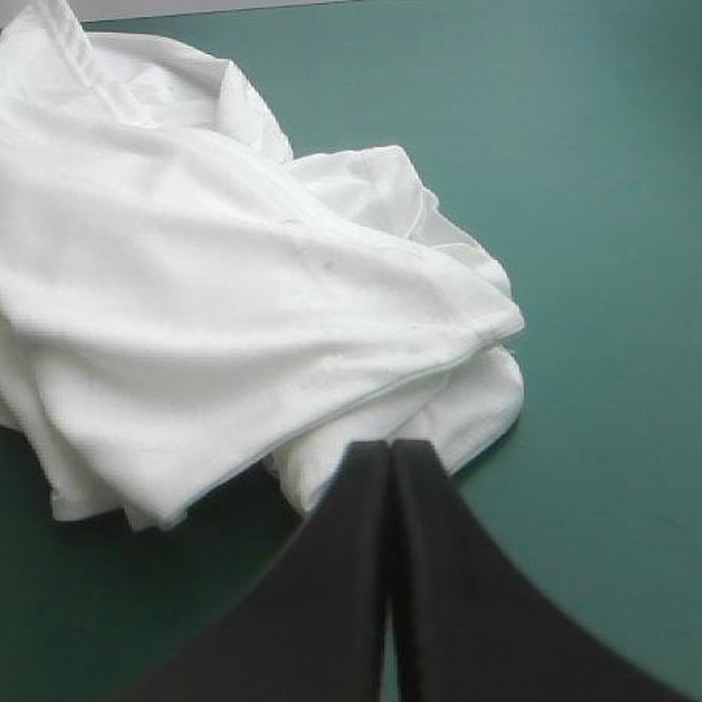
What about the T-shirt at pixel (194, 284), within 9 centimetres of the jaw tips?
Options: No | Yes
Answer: No
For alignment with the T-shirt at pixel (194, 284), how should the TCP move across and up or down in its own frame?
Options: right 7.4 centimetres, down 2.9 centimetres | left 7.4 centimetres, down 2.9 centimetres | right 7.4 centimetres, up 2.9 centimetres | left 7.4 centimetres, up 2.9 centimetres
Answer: left 7.4 centimetres, down 2.9 centimetres
